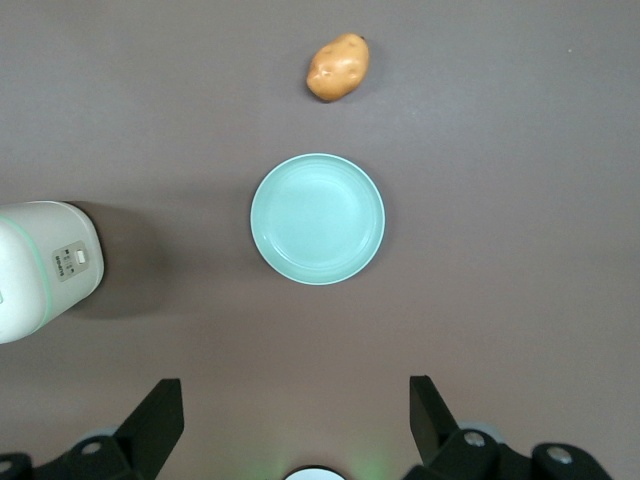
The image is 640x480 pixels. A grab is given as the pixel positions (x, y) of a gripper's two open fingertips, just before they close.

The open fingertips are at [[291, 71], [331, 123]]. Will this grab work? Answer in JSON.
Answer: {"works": false, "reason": "slips"}

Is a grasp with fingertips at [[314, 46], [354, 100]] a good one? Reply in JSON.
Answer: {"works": true}

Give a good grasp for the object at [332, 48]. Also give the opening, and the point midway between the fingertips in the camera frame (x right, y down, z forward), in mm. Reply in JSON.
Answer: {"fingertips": [[321, 41], [356, 97]], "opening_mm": 85, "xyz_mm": [20, -231, 520]}

